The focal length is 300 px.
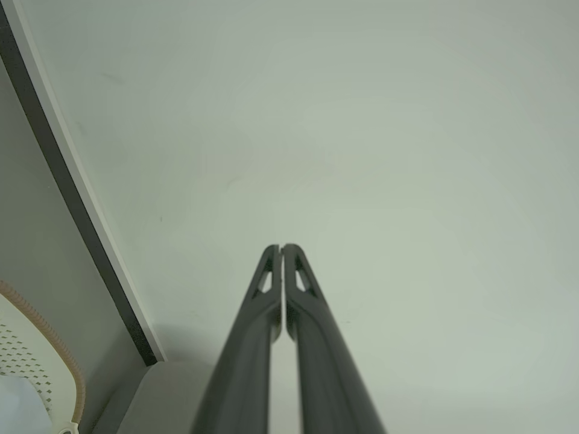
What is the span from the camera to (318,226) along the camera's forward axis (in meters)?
0.63

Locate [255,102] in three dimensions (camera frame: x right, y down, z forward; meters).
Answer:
(-0.060, -0.201, 0.522)

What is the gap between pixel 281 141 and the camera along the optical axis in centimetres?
55.2

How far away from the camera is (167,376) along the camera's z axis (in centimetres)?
65.7

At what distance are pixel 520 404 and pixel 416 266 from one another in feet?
2.18

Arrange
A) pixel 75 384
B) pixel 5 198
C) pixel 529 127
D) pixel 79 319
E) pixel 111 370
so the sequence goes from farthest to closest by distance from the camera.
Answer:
1. pixel 111 370
2. pixel 79 319
3. pixel 529 127
4. pixel 5 198
5. pixel 75 384

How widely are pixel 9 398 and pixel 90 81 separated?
1.759 ft

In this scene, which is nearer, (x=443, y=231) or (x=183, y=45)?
(x=183, y=45)

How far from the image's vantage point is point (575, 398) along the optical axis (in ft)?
2.76

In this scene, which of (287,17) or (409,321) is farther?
(409,321)

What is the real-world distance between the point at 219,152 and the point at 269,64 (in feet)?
0.58

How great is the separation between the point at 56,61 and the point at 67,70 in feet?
0.07

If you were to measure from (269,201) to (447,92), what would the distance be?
36.9 cm

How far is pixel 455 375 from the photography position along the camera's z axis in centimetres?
83.1

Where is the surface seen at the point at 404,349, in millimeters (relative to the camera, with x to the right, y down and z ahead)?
(313, 363, 793)

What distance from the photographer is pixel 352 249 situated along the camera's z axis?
0.66 metres

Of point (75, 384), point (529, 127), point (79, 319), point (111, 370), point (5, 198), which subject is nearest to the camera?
point (75, 384)

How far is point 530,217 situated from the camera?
23.94 inches

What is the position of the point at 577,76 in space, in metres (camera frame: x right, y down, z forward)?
(0.480, -0.234, 0.492)

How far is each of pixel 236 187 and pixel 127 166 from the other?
22.2 cm

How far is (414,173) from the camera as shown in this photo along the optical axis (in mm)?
576

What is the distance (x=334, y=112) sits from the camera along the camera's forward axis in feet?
1.74
